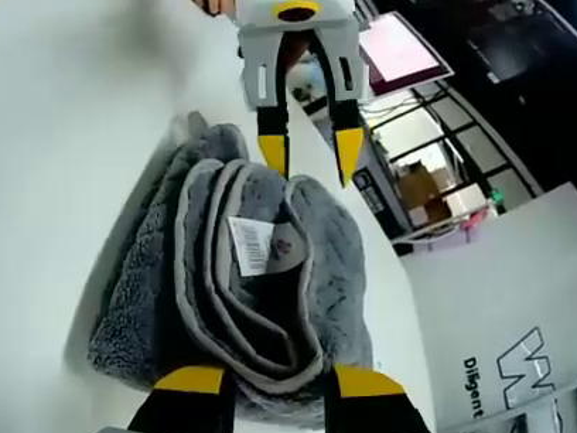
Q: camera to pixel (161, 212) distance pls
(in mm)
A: ~138 mm.
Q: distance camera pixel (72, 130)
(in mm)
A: ~127 mm.
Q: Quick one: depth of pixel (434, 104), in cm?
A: ~436.6 cm.
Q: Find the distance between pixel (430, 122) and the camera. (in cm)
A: ~426.8 cm.
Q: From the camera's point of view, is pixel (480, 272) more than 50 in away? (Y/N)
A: Y.
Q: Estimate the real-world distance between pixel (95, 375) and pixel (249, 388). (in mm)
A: ~66 mm.
